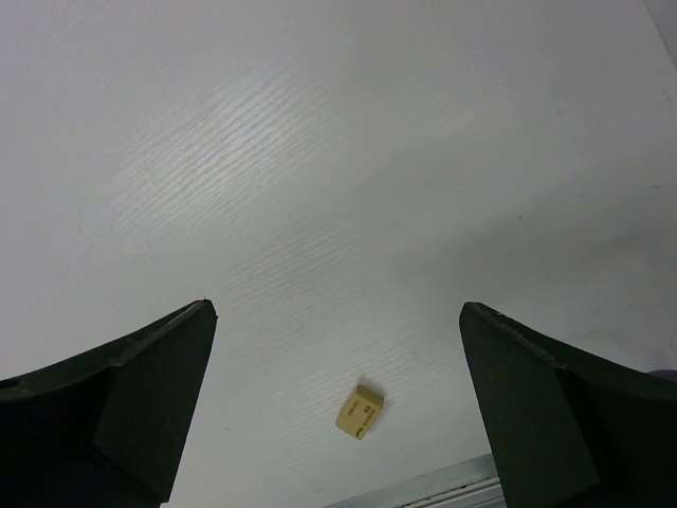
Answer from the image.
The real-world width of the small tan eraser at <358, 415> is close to 0.9 inches.
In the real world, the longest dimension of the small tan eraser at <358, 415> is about 1.4 inches.
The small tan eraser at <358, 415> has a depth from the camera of 11.4 inches.
